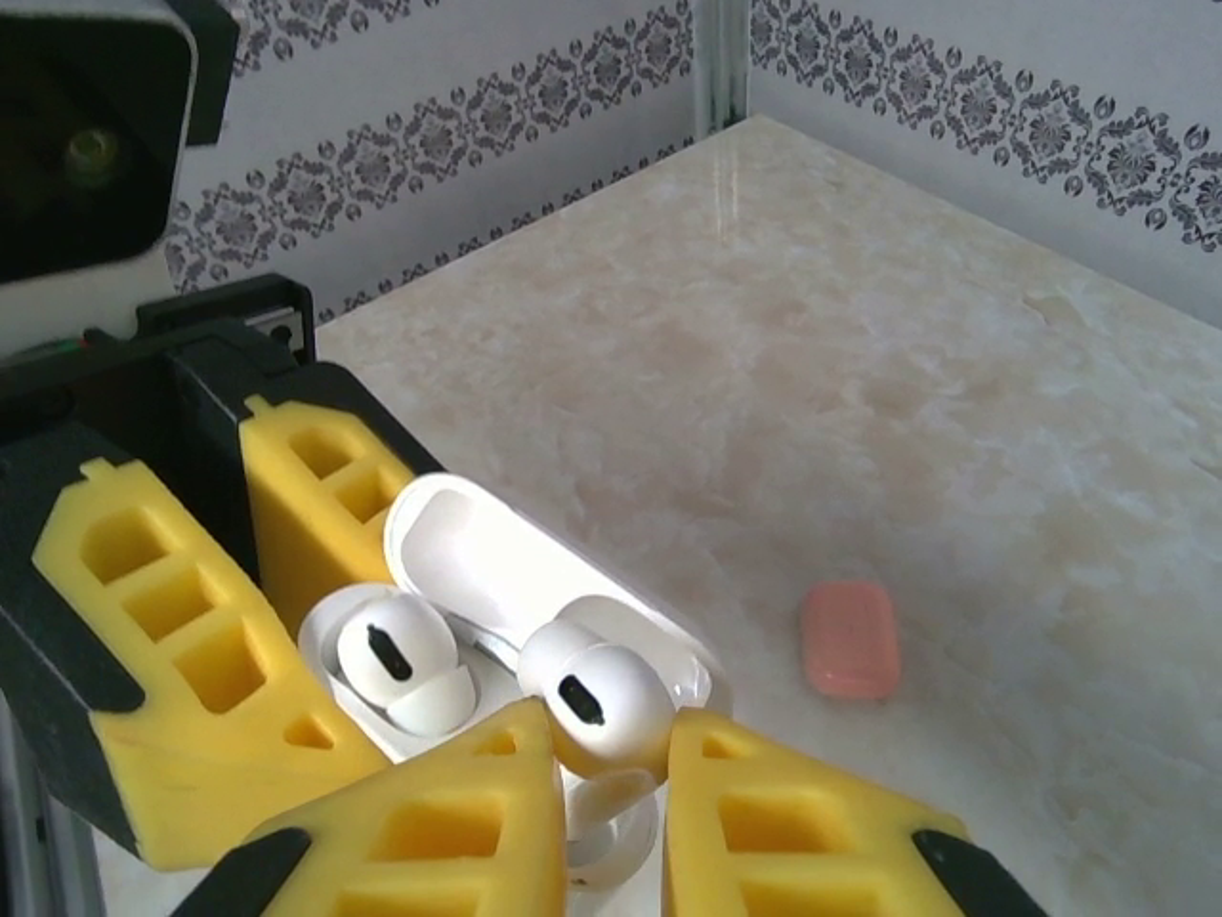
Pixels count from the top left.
Prompt: Would a gripper entering from the right border of the photo reach the white earbud at (396, 648) sooner than one entering from the left border?
Response: no

Prompt: Which half of a non-mirrored copy of this photo contains the pink case at (850, 644), left or right?
Response: right

